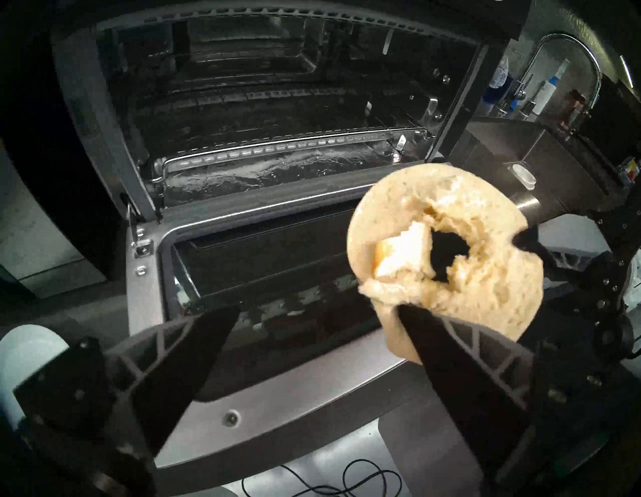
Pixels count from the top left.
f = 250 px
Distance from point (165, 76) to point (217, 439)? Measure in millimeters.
468 mm

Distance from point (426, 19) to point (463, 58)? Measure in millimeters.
93 mm

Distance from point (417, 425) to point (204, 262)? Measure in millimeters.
1012 mm

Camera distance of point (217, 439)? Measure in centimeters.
11.9 cm

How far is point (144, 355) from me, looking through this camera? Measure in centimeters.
6.7 cm

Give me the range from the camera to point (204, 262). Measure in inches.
10.2 in

